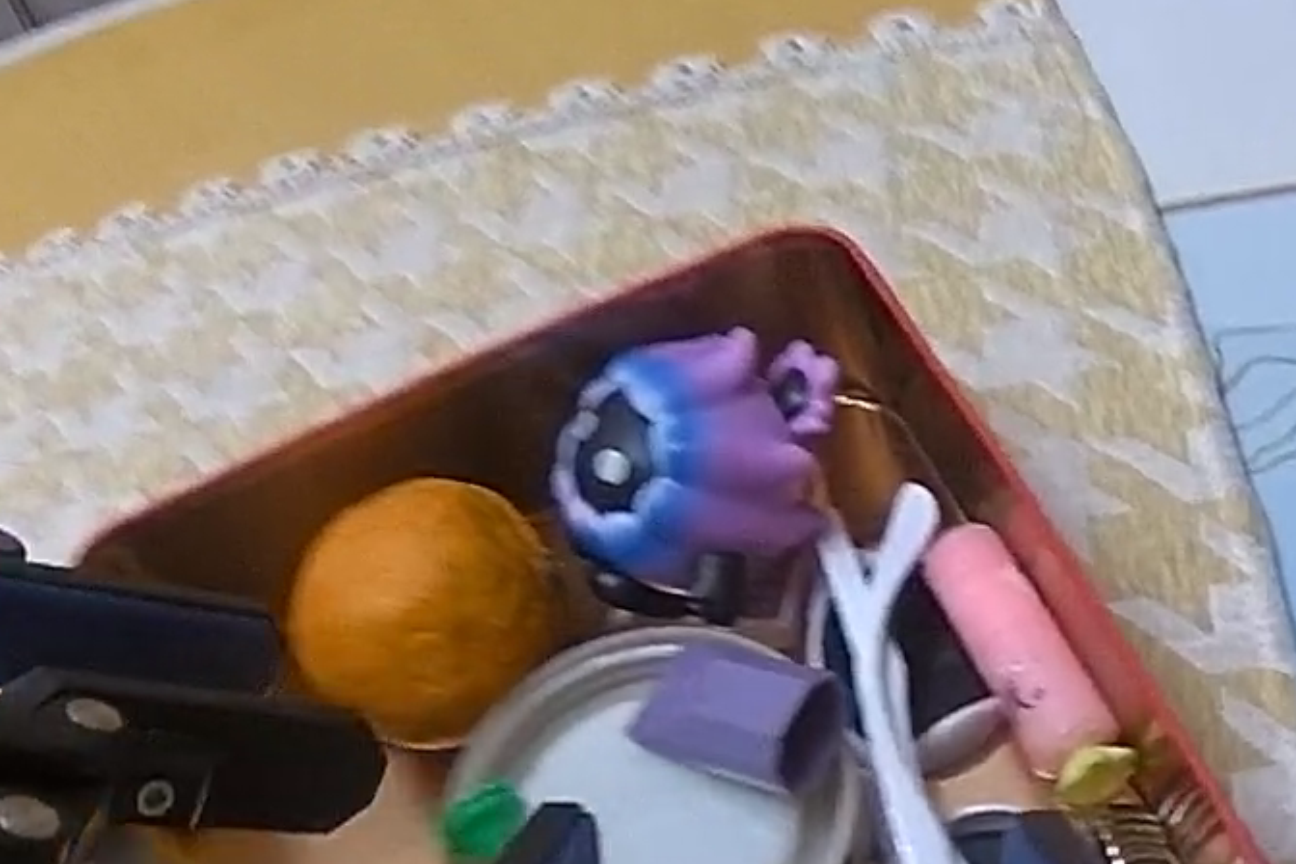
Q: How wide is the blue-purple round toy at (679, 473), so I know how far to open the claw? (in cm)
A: 5.2 cm
